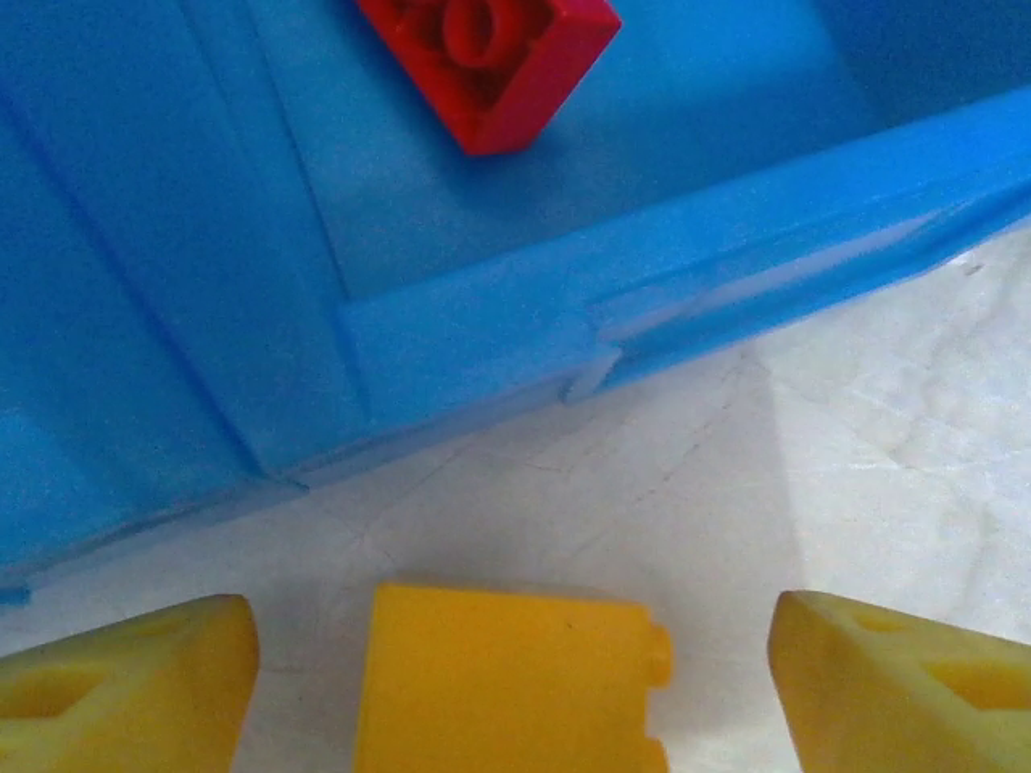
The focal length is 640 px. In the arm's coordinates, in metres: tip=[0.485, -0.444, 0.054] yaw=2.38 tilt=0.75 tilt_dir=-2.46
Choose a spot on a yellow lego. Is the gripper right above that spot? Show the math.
Yellow lego: pixel (498, 685)
Spot straight below the gripper: (511, 627)
Gap right in the picture ≈ -0.002 m
Gap up in the picture ≈ -0.006 m
Picture right, in the arm's axes = (cos(yaw), sin(yaw)) = (cos(2.38), sin(2.38)) = (-0.724, 0.690)
Picture up, in the arm's axes = (-sin(yaw), cos(yaw)) = (-0.690, -0.724)
Move = gap right × picture right + gap up × picture up = -0.002 × (-0.724, 0.690) + (-0.006) × (-0.690, -0.724) = (0.006, 0.003) m
Goal = tip + move = (0.485, -0.444) + (0.006, 0.003) = (0.491, -0.441) m
Length of the move = √(0.006² + 0.003²) = 0.007 m
Lined up (within 0.02 m)? 0.007 < 0.02, so yes
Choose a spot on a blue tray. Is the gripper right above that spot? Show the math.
Blue tray: pixel (484, 338)
Spot straight below the gripper: (511, 627)
Gap right in the picture ≈ -0.007 m
Gap up in the picture ≈ 0.032 m
Picture right, in the arm's axes = (cos(yaw), sin(yaw)) = (cos(2.38), sin(2.38)) = (-0.724, 0.690)
Picture up, in the arm's axes = (-sin(yaw), cos(yaw)) = (-0.690, -0.724)
Move = gap right × picture right + gap up × picture up = -0.007 × (-0.724, 0.690) + 0.032 × (-0.690, -0.724) = (-0.017, -0.028) m
Goal = tip + move = (0.485, -0.444) + (-0.017, -0.028) = (0.468, -0.472) m
Length of the move = √((-0.017)² + (-0.028)²) = 0.033 m
Lined up (within 0.02 m)? 0.033 ≥ 0.02, so no
